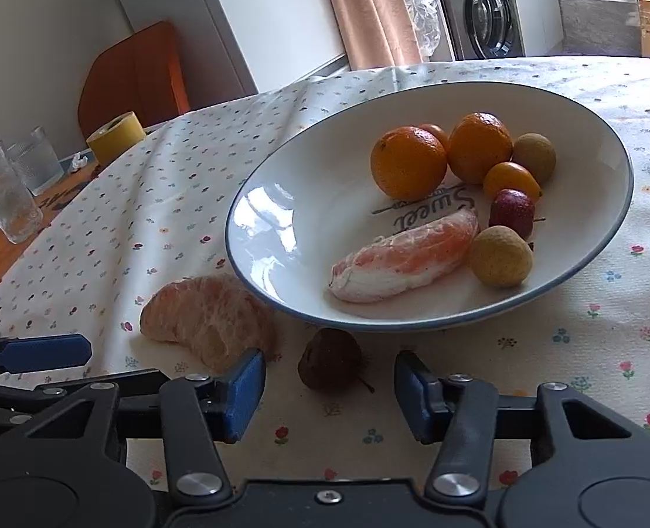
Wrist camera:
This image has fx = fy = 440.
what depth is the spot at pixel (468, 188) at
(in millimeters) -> 235 mm
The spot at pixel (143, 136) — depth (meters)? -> 0.553 m
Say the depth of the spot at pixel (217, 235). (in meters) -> 0.295 m
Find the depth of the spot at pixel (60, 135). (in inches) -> 45.5 in
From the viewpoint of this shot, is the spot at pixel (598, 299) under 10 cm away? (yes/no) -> No
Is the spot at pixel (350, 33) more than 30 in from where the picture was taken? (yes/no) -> Yes
